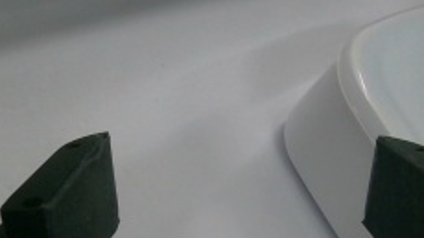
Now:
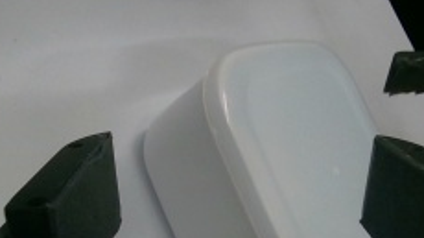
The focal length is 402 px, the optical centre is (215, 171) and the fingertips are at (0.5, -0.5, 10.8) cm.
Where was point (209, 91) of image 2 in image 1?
[343, 72]
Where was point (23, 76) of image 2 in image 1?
[174, 94]
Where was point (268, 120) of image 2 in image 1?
[408, 90]
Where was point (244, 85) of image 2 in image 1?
[378, 60]
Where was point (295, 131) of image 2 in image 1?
out of view
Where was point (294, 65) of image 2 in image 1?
out of view
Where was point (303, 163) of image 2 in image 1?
out of view
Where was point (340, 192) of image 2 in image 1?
out of view
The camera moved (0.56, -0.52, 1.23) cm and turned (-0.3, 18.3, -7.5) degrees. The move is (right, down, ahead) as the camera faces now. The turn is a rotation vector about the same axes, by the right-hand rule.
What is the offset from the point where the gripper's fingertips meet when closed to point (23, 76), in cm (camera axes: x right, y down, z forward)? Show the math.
In image 1: (174, 94)
Lens distortion: small, but the point shifts too little to triangulate reliably
Estimated depth ≈ 16.3 cm
Right of the camera = (x − centre x) × depth ÷ focal length = (23 − 215) × 16.3 ÷ 402 = -7.8 cm
Down from the camera = (y − centre y) × depth ÷ focal length = (76 − 171) × 16.3 ÷ 402 = -3.9 cm
From the fingertips = (right, down, depth) − fingertips = (-7.8, -3.9, 16.3) − (0.5, -0.5, 10.8) = (-8.3, -3.4, 5.5) cm
Is that point where the fingertips would close? no
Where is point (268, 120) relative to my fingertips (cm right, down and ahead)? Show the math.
In image 1: (408, 90)
Lens distortion: small
Without the rotation = (408, 90) rotated by (0.3, -18.3, 7.5) degrees = (275, 111)
Disparity in y = 111 − 120 = -9 px, too small to triangulate
Estimated depth ≈ 15.6 cm
Right of the camera = (x − centre x) × depth ÷ focal length = (268 − 215) × 15.6 ÷ 402 = 2.1 cm
Down from the camera = (y − centre y) × depth ÷ focal length = (120 − 171) × 15.6 ÷ 402 = -2.0 cm
From the fingertips = (right, down, depth) − fingertips = (2.1, -2.0, 15.6) − (0.5, -0.5, 10.8) = (1.6, -1.5, 4.8) cm
Is that point where the fingertips would close? no
